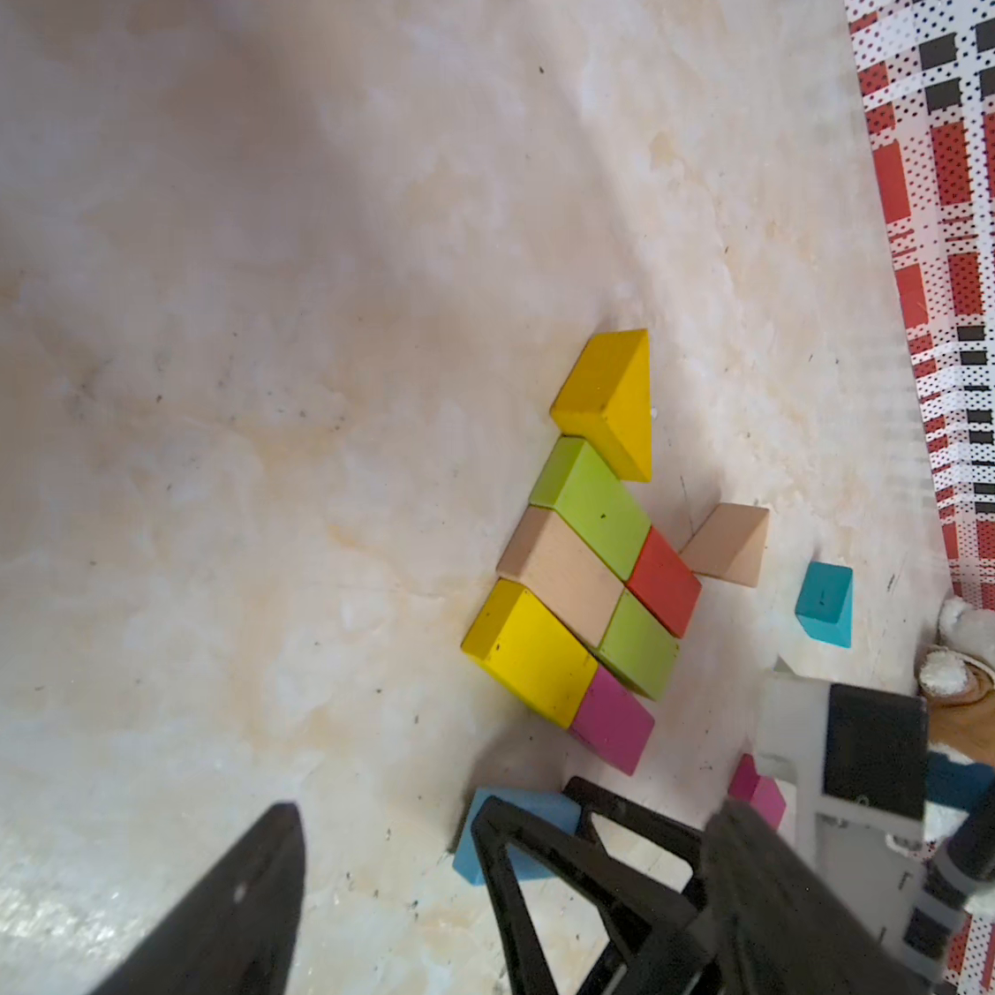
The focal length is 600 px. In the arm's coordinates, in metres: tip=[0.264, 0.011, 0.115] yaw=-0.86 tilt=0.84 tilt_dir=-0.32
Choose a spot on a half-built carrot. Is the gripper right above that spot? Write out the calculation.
Half-built carrot: pixel (586, 564)
Where the gripper would land: (254, 665)
Gap right in the image ≈ 0.129 m
Gap up in the image ≈ 0.013 m
Image right, in the arm's axes = (cos(yaw), sin(yaw)) = (cos(-0.86), sin(-0.86)) = (0.652, -0.758)
Image up, in the arm's axes = (-sin(yaw), cos(yaw)) = (0.758, 0.652)
Move = gap right · image right + gap up · image up = 0.129 · (0.652, -0.758) + 0.013 · (0.758, 0.652) = (0.094, -0.089) m
New position = tip + move = (0.264, 0.011) + (0.094, -0.089) = (0.358, -0.078) m
Distance to move = √(0.094² + (-0.089)²) = 0.129 m
Lined up (within 0.02 m)? 0.129 ≥ 0.02, so no
